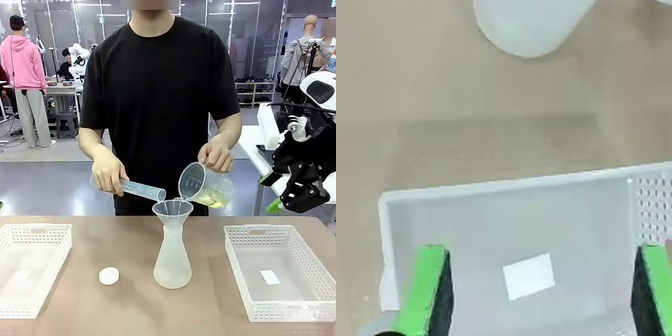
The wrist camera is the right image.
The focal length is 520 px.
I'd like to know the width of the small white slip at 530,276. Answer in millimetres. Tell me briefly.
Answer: Measured across, the small white slip at 530,276 comes to 50 mm.
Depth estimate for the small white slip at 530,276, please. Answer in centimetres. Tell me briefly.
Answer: Looking through the camera, the small white slip at 530,276 is about 50 cm away.
